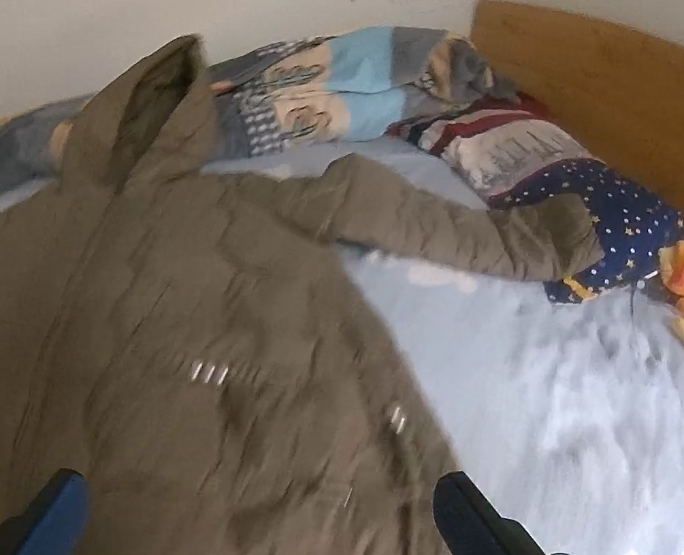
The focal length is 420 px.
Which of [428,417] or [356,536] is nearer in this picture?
[356,536]

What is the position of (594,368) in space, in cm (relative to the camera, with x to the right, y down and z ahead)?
(25.8, 7.7, 35.9)

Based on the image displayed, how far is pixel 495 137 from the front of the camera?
752 mm

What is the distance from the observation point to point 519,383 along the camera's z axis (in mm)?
330

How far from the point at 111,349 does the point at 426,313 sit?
0.28 m

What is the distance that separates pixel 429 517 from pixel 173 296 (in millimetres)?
264

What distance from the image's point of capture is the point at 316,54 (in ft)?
2.52

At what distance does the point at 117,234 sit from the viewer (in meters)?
0.43

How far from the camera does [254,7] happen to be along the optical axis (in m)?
0.97

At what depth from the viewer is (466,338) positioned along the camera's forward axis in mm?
370

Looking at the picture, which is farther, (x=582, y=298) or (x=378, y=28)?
(x=378, y=28)

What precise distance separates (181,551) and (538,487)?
242mm

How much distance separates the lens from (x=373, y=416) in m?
0.25

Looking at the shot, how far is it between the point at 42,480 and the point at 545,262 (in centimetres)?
54.5

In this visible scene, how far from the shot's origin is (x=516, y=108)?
82.6 centimetres

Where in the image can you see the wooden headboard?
(643,80)

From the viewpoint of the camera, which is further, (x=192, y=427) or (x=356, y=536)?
(x=192, y=427)

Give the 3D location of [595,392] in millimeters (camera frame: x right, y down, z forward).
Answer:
(247, 93, 334)
